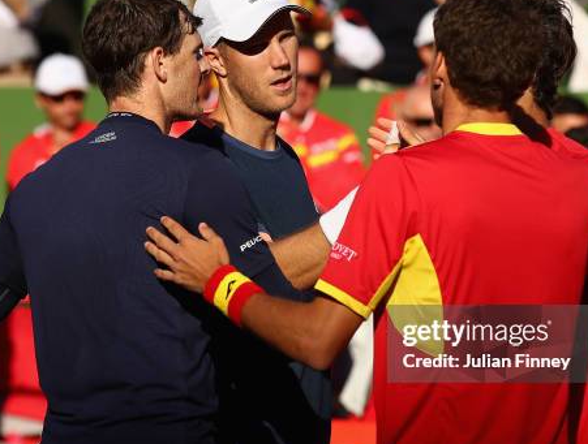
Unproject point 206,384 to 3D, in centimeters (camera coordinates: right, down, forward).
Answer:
(-22, 41, 712)

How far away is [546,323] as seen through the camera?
6756 millimetres

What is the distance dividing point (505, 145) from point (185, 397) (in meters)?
1.02

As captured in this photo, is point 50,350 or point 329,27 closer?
point 50,350

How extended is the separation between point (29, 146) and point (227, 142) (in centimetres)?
819

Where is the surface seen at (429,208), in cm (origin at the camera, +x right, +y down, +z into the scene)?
(30, -3, 641)

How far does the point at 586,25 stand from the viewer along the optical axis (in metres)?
18.9

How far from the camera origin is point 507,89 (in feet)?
21.8

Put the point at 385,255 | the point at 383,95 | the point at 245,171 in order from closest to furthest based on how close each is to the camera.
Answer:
the point at 385,255, the point at 245,171, the point at 383,95

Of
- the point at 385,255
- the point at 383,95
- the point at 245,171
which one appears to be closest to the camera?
the point at 385,255

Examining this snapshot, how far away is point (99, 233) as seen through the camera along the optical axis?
23.1 feet

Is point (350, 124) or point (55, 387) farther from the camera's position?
point (350, 124)

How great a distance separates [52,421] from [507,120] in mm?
1376

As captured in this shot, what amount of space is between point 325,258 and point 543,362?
135cm

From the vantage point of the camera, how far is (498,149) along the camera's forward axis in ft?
22.0

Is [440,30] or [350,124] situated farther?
[350,124]

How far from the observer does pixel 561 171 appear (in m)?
6.74

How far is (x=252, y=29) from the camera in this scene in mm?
9280

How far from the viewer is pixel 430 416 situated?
259 inches

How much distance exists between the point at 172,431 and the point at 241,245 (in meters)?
0.53

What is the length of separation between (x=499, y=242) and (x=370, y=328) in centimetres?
870

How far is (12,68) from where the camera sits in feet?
66.3

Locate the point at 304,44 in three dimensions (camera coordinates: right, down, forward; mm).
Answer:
(66, -1119, 18040)
